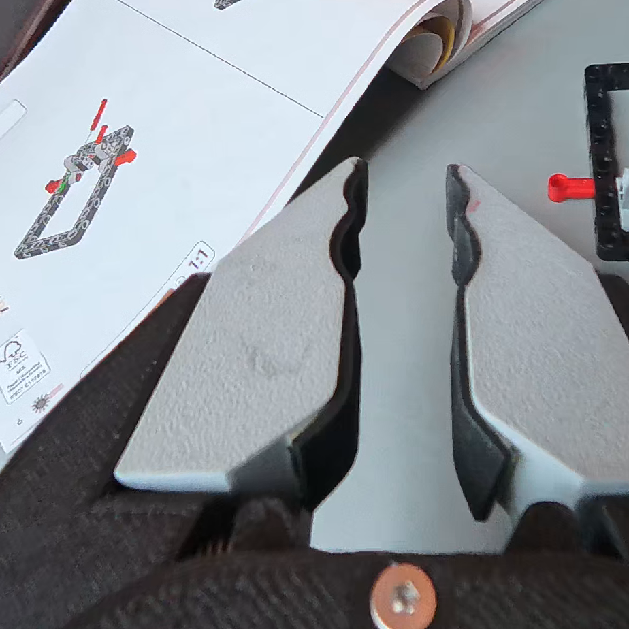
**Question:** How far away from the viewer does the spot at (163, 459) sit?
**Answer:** 7.4 centimeters.

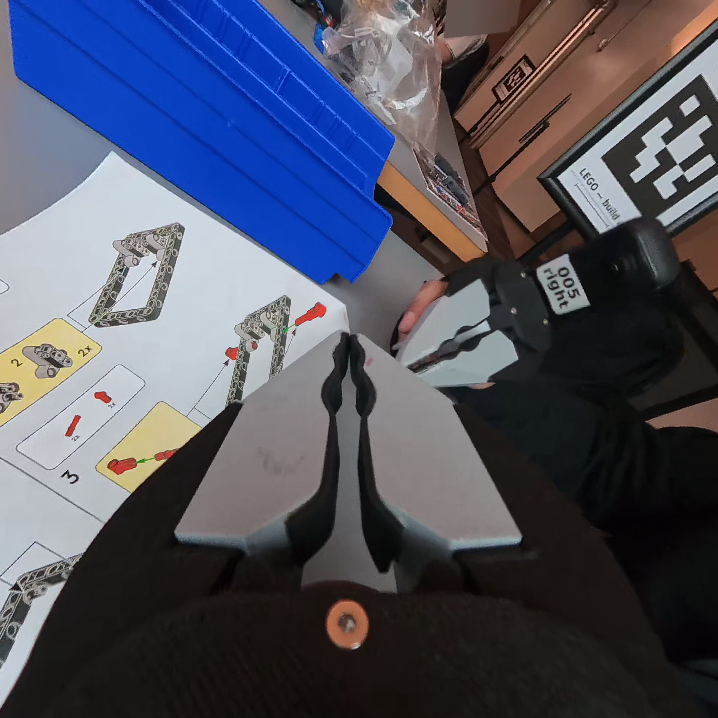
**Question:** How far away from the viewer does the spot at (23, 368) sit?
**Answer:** 16.4 centimeters.

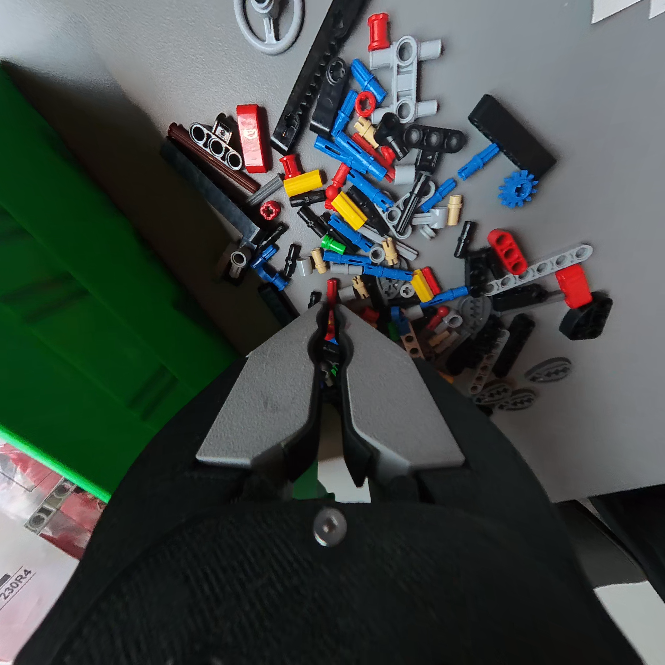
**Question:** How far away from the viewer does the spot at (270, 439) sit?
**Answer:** 6.9 centimeters.

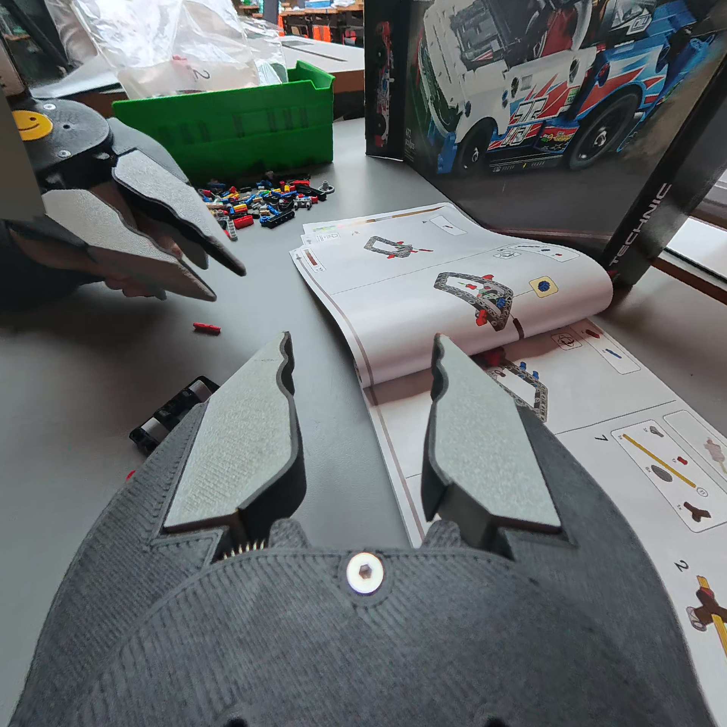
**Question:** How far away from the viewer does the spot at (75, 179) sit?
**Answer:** 18.1 centimeters.

